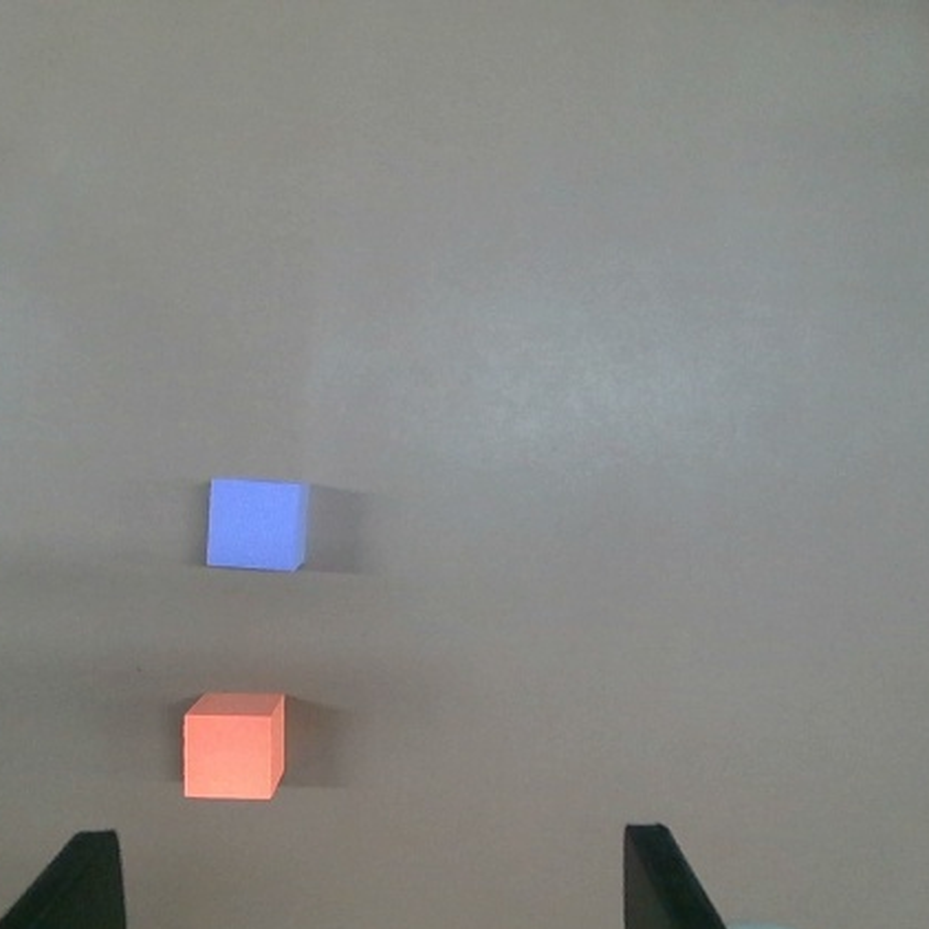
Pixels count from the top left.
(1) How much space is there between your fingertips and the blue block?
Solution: About 0.434 m straight-line.
